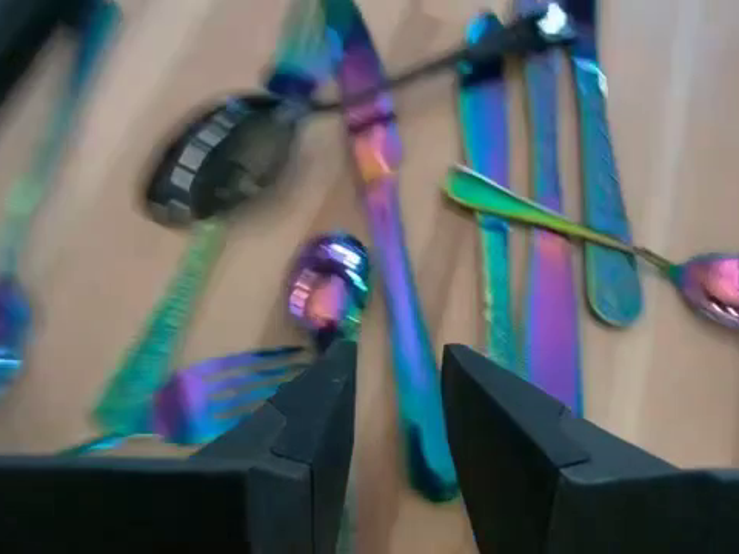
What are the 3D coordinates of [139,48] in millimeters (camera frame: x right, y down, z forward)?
(-103, -102, 219)

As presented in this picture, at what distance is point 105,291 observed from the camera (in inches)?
7.00

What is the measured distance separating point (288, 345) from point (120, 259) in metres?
0.072

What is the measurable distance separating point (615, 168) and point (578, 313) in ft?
0.214

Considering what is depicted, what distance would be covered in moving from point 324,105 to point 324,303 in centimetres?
8.6

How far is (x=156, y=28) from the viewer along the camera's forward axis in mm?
224

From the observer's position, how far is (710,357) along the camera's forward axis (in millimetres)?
175

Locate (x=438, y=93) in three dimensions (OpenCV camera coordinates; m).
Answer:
(0.029, -0.078, 0.214)

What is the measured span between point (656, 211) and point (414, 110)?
0.104 m

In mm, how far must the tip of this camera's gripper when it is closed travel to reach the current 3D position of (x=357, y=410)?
62

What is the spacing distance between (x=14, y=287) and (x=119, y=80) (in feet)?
0.322

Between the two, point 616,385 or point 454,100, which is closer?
point 616,385

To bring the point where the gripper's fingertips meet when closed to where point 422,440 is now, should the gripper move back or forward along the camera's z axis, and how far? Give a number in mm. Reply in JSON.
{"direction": "forward", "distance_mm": 52}

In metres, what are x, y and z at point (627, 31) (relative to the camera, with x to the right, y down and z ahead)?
(0.117, -0.112, 0.230)

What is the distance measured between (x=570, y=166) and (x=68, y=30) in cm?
22.9

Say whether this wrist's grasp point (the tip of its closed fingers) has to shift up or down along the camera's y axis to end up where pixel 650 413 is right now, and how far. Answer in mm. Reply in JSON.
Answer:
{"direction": "down", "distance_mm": 25}

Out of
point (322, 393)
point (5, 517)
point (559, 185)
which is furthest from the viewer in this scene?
point (559, 185)

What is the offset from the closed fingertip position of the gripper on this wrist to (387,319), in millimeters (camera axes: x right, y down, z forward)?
(-1, -5, 67)

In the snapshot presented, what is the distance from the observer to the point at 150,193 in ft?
0.625

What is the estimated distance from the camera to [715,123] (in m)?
0.213

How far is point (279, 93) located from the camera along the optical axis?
208 millimetres

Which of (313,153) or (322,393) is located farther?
(313,153)

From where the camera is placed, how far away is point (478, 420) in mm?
82

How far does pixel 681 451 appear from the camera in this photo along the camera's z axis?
0.537ft

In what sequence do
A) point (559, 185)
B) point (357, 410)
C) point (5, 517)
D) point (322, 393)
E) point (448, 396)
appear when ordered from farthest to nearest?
point (559, 185)
point (357, 410)
point (448, 396)
point (322, 393)
point (5, 517)

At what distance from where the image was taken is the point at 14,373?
6.52 inches

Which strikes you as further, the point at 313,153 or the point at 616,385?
the point at 313,153
